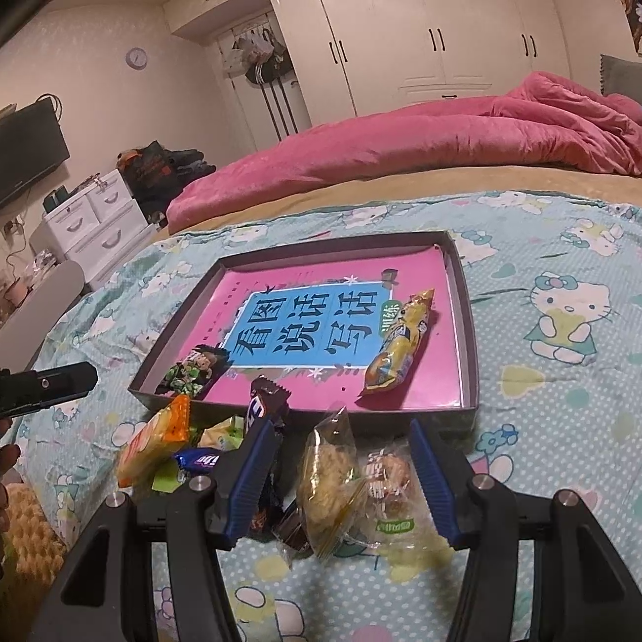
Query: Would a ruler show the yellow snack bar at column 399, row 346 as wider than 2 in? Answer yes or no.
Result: No
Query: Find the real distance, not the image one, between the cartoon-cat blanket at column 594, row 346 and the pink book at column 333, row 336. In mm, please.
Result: Around 235 mm.
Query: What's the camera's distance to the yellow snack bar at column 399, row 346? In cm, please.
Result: Estimated at 21.1 cm.
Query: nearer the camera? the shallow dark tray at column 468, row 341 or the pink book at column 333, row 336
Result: That would be the shallow dark tray.
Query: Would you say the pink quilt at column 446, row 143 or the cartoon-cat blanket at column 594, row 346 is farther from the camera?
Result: The pink quilt, I'd say.
